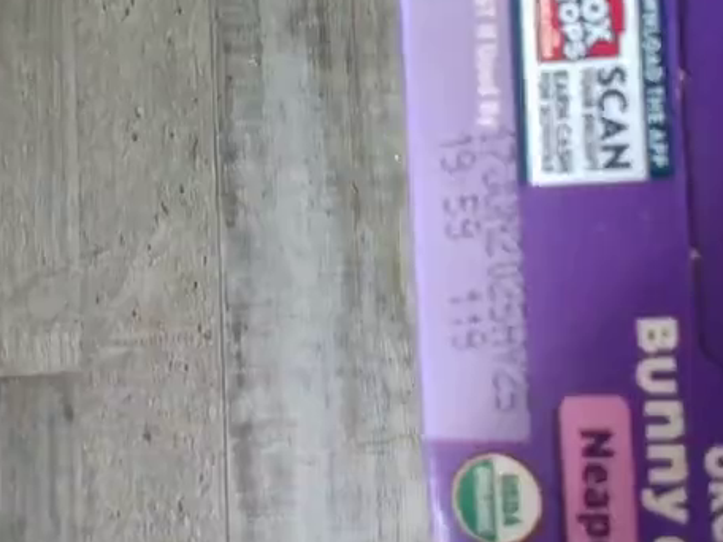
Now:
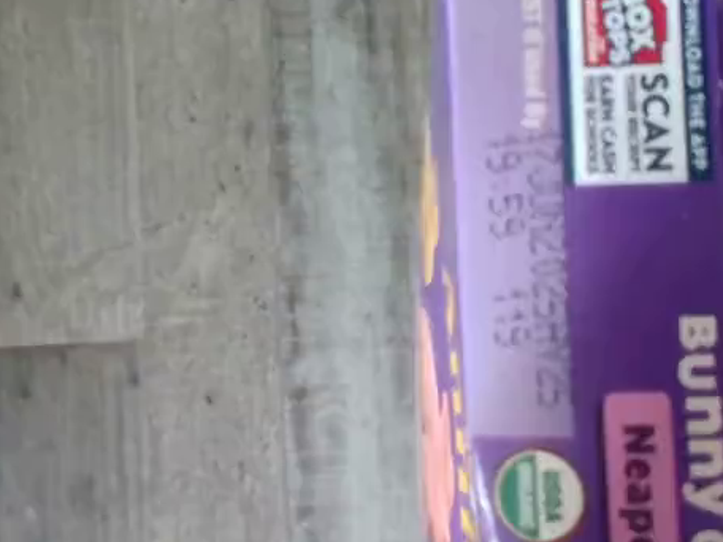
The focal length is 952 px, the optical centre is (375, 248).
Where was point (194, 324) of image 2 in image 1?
[133, 354]
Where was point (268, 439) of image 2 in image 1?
[210, 479]
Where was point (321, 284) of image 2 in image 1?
[268, 312]
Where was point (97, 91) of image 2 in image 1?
[36, 108]
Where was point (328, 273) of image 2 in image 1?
[276, 300]
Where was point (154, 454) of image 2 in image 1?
[89, 493]
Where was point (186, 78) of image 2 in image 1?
[128, 94]
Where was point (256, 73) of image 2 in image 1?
[202, 89]
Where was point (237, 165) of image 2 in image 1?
[180, 186]
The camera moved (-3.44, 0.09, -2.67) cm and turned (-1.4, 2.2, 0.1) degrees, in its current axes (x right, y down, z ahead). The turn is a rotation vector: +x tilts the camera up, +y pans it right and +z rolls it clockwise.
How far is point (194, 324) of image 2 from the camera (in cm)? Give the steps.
Match in image 1: (133, 354)
Lens distortion: small
With the camera's turn undone = (133, 354) rotated by (1.4, -2.2, -0.1) degrees = (94, 332)
Disparity in x = 94 - 194 = -100 px
Pixels from centre = 94 - 375 = -281 px
Depth = (focal length × move right - pixels from centre × move ahead) / disparity = (952 × (-3.44) - (-281) × (-2.67)) / (-100) = (-3274.88 - 750.27) / (-100) = -4025.15 / (-100) = 40.3 cm
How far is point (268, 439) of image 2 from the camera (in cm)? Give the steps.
Match in image 1: (210, 479)
Lens distortion: small
With the camera's turn undone = (210, 479) rotated by (1.4, -2.2, -0.1) degrees = (174, 456)
Disparity in x = 174 - 268 = -94 px
Pixels from centre = 174 - 375 = -201 px
Depth = (focal length × move right - pixels from centre × move ahead) / disparity = (952 × (-3.44) - (-201) × (-2.67)) / (-94) = (-3274.88 - 536.67) / (-94) = -3811.55 / (-94) = 40.5 cm
